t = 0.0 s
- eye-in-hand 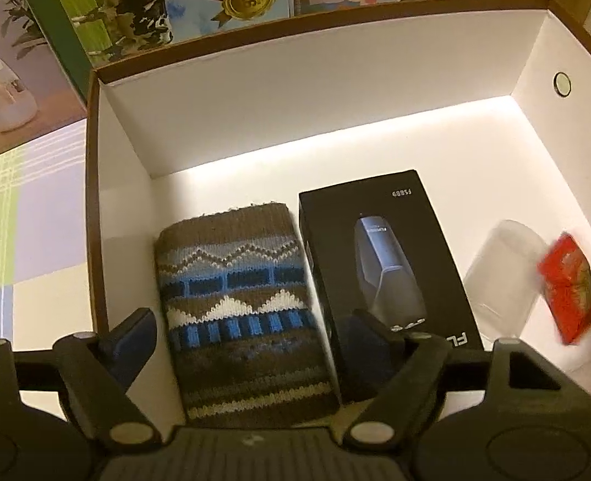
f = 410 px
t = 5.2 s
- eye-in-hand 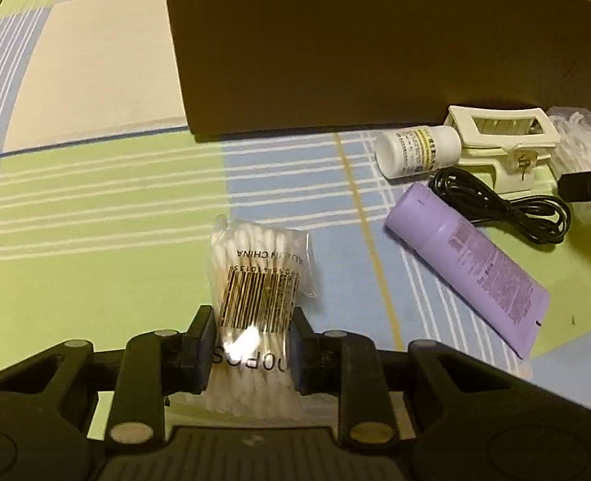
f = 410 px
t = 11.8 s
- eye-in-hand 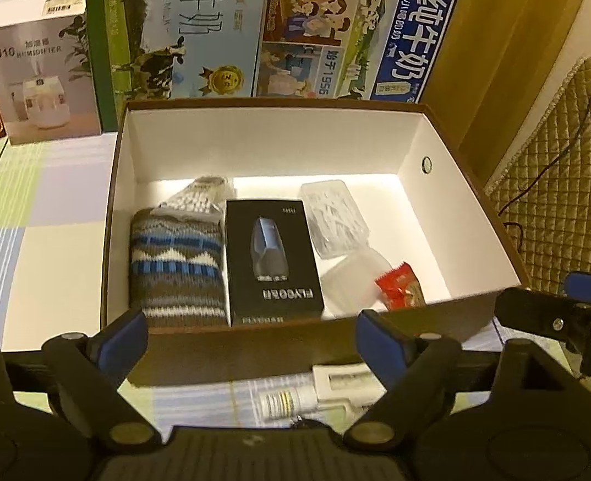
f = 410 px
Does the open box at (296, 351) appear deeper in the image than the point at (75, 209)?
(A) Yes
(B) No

B

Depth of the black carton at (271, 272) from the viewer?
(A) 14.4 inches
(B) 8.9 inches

A

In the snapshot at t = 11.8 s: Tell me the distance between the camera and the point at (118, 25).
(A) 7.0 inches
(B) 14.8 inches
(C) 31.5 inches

B

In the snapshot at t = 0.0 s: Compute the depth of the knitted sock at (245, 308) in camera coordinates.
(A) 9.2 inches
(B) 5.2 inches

A

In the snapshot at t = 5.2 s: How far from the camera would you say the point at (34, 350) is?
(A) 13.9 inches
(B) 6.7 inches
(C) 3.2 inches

B

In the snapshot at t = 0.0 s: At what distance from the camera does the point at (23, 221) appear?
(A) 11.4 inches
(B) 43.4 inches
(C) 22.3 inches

A

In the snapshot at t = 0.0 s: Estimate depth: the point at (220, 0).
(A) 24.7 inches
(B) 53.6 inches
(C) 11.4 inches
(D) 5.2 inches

C

